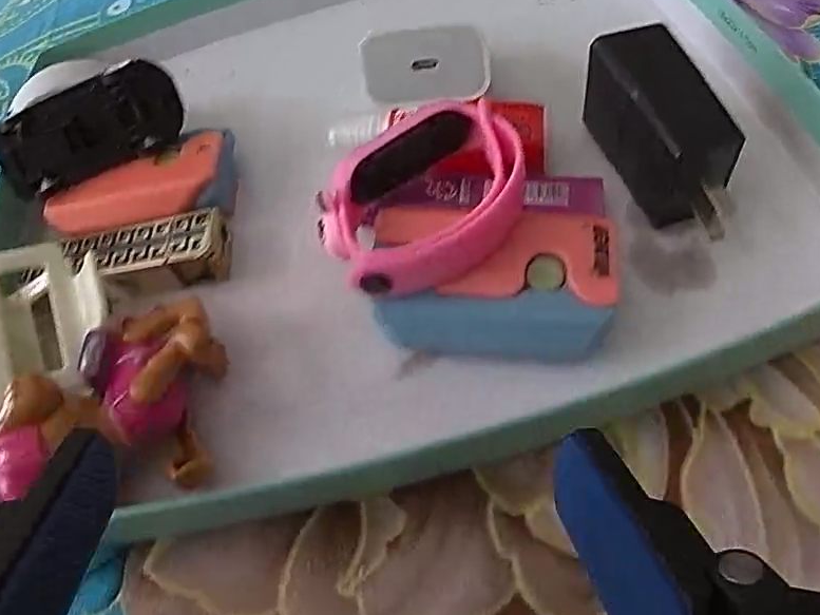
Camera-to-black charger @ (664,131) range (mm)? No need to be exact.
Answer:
around 158 millimeters
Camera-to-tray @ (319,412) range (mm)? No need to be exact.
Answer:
around 175 millimeters
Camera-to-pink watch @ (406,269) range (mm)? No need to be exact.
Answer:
around 159 millimeters
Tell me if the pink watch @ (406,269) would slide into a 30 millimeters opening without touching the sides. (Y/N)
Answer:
N
